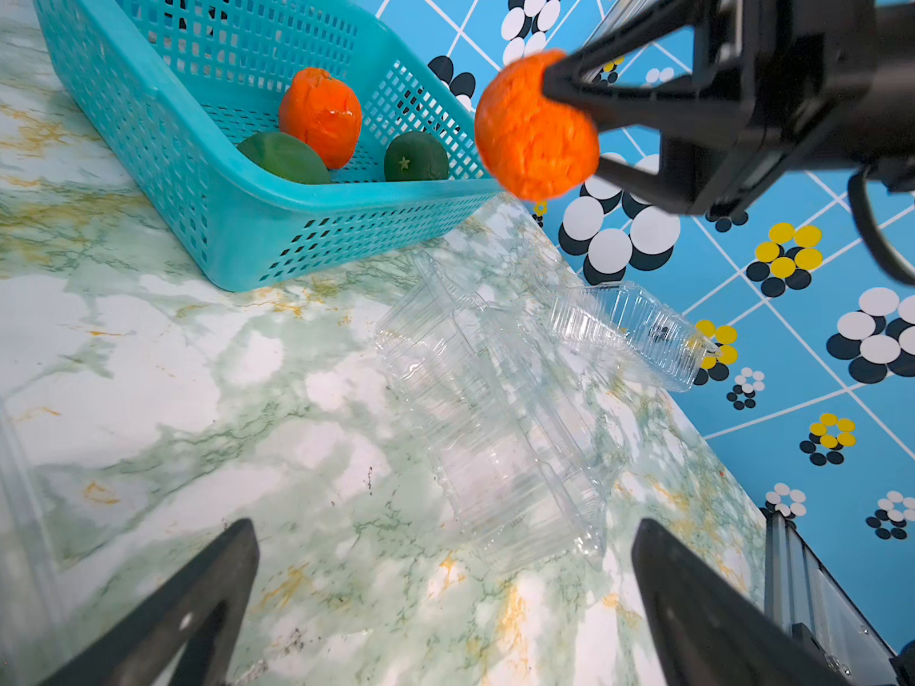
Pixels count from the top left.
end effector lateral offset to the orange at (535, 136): right 1.7 inches
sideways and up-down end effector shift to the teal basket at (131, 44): left 4.9 inches, up 4.4 inches
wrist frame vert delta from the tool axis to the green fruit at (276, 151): up 2.7 inches
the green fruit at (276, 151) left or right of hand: left
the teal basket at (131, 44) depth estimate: 6.1 inches
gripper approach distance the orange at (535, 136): 5.0 inches
